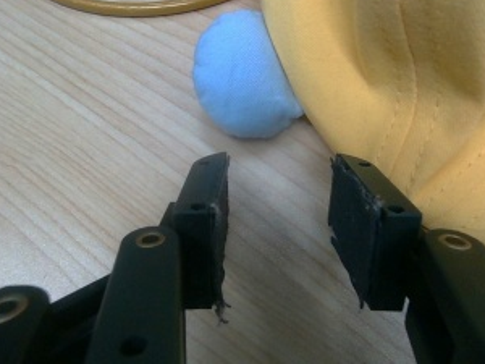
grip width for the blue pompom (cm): 2.7
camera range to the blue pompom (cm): 10.8
